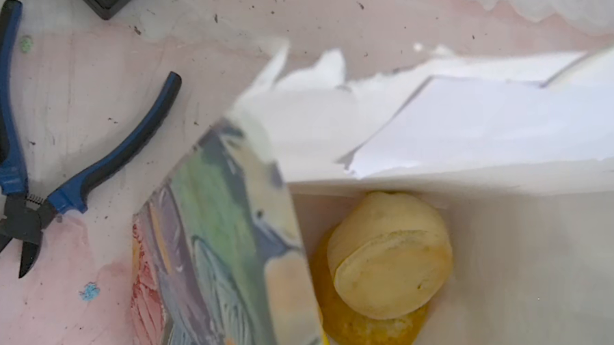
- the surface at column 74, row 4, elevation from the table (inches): 0.0
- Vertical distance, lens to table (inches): 12.6
